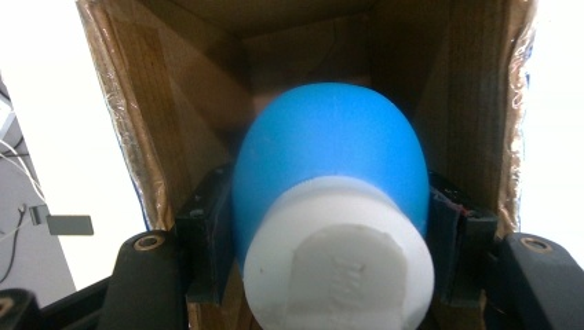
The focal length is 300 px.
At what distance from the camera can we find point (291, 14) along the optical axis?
175mm

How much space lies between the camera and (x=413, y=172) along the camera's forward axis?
0.258ft

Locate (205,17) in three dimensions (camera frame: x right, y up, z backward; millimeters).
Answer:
(-36, 62, -124)

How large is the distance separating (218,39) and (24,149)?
1151 millimetres

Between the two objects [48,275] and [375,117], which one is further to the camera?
[48,275]

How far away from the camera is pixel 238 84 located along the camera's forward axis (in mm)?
185

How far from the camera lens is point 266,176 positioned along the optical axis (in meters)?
0.075

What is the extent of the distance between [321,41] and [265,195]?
16.9 centimetres

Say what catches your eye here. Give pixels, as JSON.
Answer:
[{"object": "white cap", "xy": [331, 206]}]

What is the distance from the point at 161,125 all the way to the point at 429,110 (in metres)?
0.091

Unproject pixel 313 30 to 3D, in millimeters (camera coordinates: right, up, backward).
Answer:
(15, 95, -209)

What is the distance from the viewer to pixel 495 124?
0.242 ft

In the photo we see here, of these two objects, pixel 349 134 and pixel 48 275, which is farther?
pixel 48 275

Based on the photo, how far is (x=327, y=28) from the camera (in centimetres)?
20.8

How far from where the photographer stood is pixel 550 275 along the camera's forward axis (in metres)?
0.058

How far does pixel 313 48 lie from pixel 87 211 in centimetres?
25.5

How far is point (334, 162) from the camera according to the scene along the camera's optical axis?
0.071m

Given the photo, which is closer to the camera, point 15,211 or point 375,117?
point 375,117
